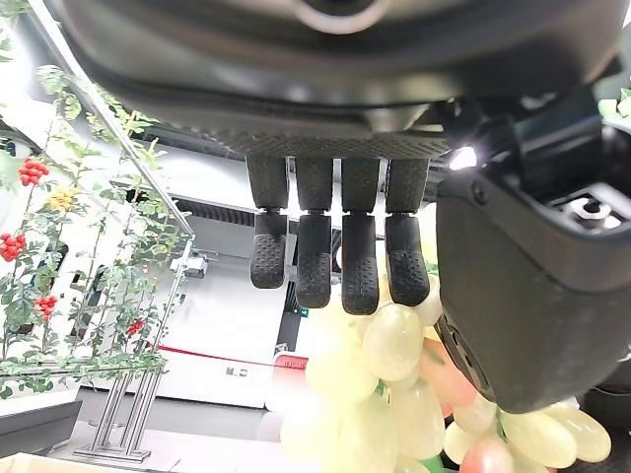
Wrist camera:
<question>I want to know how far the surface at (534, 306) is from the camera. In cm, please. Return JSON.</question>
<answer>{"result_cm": 6.2}</answer>
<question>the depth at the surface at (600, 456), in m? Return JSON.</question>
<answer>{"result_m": 0.122}</answer>
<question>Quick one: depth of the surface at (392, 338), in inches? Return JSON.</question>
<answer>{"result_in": 4.3}</answer>
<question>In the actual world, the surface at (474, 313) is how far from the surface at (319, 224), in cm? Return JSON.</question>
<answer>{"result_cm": 7.5}</answer>
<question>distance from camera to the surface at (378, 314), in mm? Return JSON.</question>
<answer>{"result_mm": 120}</answer>
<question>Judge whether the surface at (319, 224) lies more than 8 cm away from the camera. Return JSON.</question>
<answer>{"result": true}</answer>
